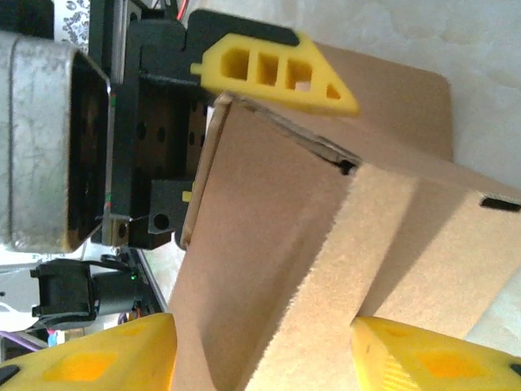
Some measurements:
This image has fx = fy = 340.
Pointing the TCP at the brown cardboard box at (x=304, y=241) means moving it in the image up.
